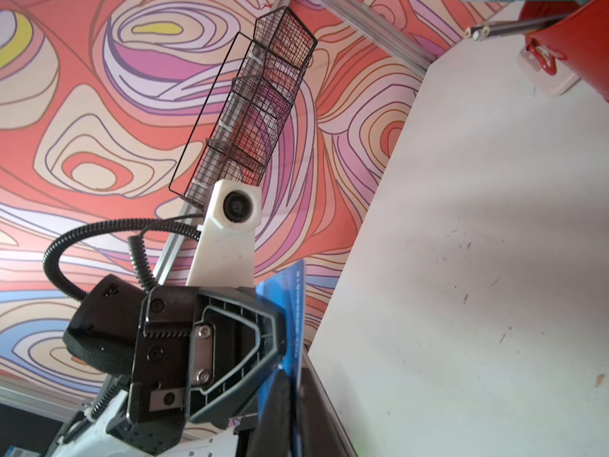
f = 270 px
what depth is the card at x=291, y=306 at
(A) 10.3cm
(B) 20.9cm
(A)
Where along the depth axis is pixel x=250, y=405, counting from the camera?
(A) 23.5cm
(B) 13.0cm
(B)
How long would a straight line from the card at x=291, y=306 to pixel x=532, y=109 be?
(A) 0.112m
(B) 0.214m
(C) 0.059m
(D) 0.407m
(D)
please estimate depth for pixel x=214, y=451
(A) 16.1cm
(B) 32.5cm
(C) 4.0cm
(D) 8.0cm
(B)
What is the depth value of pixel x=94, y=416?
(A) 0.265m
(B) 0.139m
(A)
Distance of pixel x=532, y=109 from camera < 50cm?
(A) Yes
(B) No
(A)
